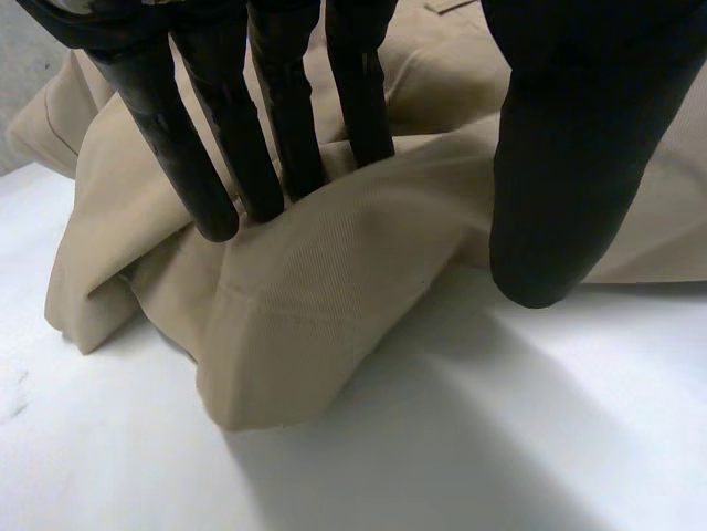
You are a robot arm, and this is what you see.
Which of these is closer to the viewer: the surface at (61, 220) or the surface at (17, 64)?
the surface at (61, 220)
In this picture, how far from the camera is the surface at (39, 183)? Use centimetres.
57.4cm
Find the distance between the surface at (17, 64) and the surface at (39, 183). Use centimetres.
16.4cm
